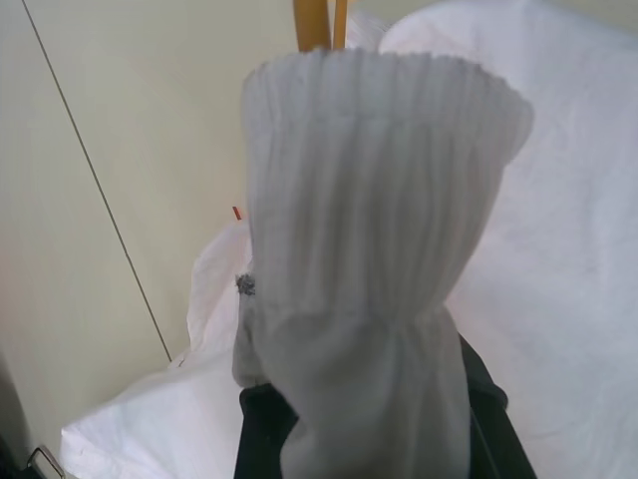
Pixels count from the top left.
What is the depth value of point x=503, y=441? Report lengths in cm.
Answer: 6.0 centimeters
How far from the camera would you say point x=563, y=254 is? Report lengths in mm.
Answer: 162 millimeters
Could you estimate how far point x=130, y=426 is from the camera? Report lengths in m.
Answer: 0.202 meters
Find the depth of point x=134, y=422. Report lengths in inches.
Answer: 8.0 inches
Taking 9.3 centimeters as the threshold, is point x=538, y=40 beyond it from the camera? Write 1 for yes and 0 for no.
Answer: 1
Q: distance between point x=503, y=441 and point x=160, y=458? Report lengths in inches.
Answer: 7.2 inches
